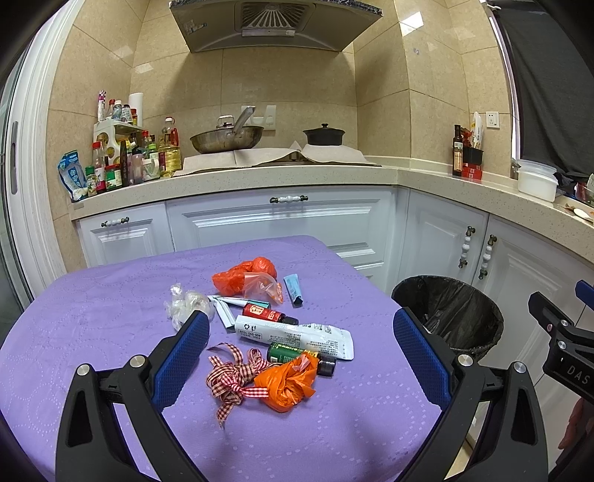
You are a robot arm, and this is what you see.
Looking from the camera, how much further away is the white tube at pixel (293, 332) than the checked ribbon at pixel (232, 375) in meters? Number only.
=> 0.054
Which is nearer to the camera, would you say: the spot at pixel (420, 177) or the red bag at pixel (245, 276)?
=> red bag at pixel (245, 276)
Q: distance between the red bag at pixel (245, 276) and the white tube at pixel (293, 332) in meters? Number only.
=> 0.113
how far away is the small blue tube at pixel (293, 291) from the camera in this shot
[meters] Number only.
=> 0.320
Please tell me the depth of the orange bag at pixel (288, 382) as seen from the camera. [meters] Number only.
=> 0.172
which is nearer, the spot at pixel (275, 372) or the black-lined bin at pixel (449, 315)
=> spot at pixel (275, 372)
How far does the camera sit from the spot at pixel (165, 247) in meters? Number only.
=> 0.654
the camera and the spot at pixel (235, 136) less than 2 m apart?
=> Yes
